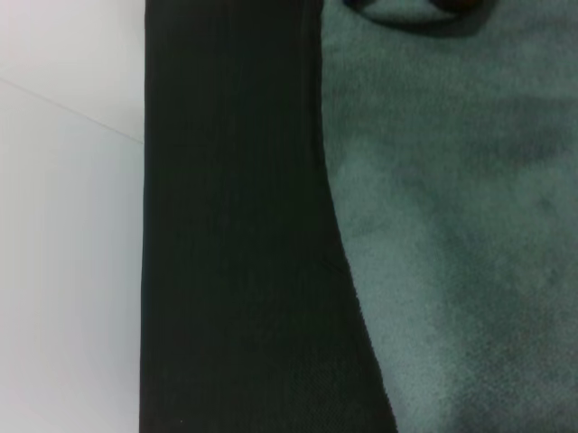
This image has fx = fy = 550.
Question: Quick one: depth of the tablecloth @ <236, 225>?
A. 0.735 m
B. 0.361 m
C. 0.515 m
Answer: B. 0.361 m

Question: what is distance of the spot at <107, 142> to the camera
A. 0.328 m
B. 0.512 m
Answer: B. 0.512 m

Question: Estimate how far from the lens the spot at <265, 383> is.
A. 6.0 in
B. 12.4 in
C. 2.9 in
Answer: B. 12.4 in

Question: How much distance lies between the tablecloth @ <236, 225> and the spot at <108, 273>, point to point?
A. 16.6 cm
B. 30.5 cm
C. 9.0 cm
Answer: A. 16.6 cm

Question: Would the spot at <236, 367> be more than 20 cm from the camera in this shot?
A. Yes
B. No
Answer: A. Yes

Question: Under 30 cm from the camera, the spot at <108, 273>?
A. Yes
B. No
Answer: B. No

